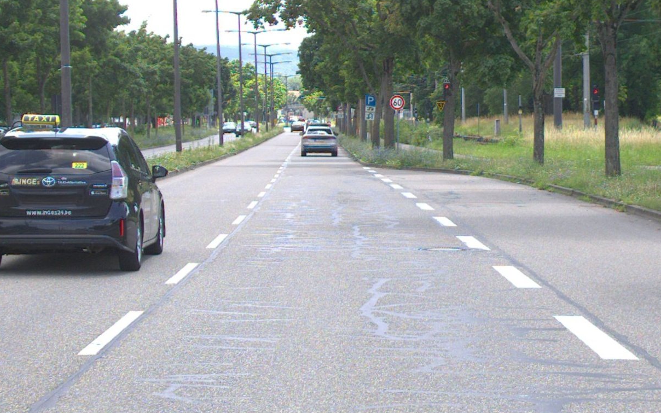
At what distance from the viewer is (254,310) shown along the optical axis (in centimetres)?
1606

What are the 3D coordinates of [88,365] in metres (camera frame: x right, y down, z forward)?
(-1.58, 1.03, 12.33)

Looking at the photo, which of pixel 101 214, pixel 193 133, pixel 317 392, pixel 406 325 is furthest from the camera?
pixel 193 133

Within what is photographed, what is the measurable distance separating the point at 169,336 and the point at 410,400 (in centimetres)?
353

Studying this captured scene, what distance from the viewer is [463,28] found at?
225 feet

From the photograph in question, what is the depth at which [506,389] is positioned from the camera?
36.7 ft

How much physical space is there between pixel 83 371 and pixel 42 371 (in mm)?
257

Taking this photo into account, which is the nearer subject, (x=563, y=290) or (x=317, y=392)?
(x=317, y=392)

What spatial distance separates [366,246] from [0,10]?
4574 centimetres

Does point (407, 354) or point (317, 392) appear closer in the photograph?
point (317, 392)

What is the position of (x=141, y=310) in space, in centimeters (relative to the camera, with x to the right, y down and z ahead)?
(-160, 88, 1596)

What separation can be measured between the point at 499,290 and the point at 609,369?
600 cm

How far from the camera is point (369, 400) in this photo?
35.2 feet

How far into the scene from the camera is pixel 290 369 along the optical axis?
1213 centimetres

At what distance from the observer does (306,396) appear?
10.9 m

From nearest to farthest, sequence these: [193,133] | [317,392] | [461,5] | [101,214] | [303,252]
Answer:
[317,392] < [101,214] < [303,252] < [461,5] < [193,133]

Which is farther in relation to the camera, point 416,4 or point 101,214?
point 416,4

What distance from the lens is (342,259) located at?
22464mm

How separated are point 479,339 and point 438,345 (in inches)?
21.4

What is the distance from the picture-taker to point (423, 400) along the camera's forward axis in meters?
10.8

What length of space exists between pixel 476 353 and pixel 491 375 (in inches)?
40.2

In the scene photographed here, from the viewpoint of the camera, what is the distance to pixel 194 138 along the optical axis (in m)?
74.7

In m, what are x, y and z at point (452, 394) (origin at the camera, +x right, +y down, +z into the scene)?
(0.72, 1.10, 11.07)
